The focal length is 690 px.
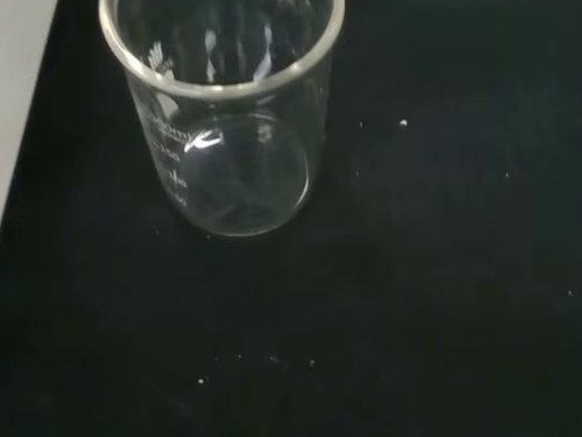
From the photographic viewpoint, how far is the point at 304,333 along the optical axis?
25.0cm

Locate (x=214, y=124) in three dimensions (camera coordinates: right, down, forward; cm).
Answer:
(-2.2, -2.7, 20.1)

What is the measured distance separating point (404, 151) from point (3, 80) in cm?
15.7

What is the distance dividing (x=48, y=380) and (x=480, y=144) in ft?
0.615

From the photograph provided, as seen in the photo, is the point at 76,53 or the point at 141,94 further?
the point at 76,53

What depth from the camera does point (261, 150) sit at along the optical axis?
220 millimetres

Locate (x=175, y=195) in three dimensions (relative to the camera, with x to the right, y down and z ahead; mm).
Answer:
(-42, -8, 255)

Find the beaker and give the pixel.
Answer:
[222, 82]

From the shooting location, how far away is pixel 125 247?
0.264 meters

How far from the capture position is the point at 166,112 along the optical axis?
19.7 centimetres

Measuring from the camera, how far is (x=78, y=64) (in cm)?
30.1

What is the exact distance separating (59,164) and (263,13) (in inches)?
4.22

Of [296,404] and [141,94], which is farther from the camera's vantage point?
[296,404]

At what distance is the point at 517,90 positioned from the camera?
0.975 ft

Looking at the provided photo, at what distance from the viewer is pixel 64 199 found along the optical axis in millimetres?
272

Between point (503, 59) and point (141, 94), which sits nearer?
point (141, 94)

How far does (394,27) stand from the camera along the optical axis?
12.27 inches

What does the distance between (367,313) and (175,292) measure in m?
0.070
